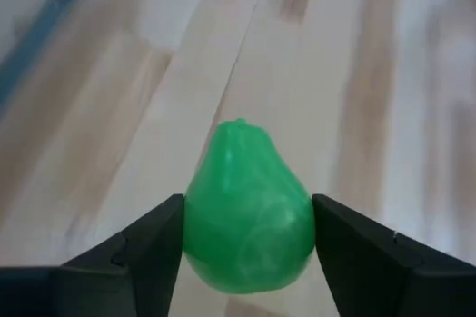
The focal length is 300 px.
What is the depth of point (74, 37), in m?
0.205
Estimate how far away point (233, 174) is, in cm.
9.5
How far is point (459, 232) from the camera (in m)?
0.216
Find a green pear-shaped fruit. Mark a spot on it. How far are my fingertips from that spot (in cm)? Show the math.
Where the fingertips would meet: at (252, 207), depth ≈ 11.0 cm
Green pear-shaped fruit: at (248, 231), depth ≈ 9.0 cm
Forward = object depth − fingertip depth = 9.0 − 11.0 = -2.0 cm
Right of the fingertips ≈ -0.3 cm
Down from the fingertips ≈ 0.4 cm
Total distance = √(forward² + right² + down²) = √((-2.0)² + (-0.3)² + 0.4²) = 2.1 cm
